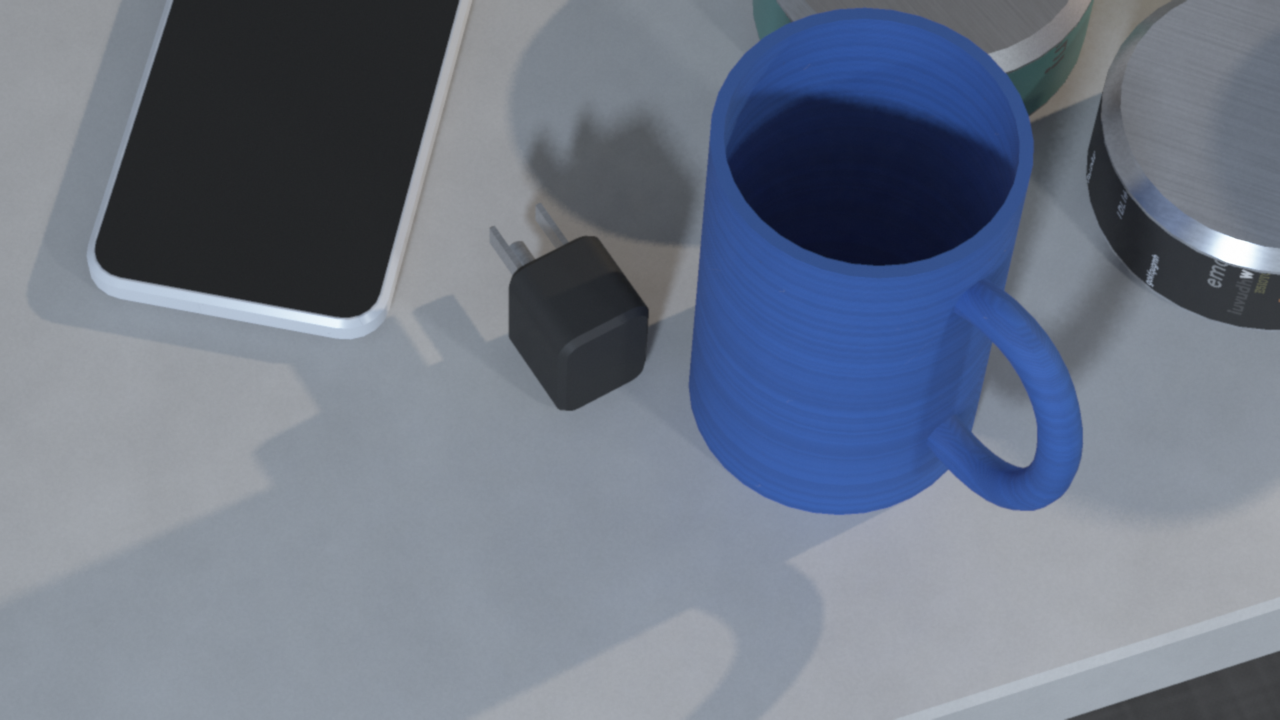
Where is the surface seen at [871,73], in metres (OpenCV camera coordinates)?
(0.052, -0.064, 0.800)

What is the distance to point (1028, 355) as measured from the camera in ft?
2.492

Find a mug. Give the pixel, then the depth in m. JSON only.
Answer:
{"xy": [867, 342], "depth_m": 0.772}

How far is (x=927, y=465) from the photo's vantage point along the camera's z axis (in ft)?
2.734

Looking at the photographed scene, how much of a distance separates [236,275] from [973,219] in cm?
17.8

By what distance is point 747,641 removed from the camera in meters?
0.823

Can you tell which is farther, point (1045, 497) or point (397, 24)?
point (397, 24)

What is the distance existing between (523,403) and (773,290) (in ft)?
0.349

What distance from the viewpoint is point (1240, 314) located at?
0.859 metres

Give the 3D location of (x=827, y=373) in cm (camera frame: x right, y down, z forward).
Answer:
(4.1, 0.3, 78.5)

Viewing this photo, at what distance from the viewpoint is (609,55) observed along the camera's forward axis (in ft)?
2.967

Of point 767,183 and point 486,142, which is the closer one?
point 767,183

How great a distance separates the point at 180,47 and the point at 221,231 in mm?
55

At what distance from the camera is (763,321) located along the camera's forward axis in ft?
2.556

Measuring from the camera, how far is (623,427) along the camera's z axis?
851 mm

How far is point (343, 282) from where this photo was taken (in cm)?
85.9

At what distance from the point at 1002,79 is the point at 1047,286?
11.0 centimetres
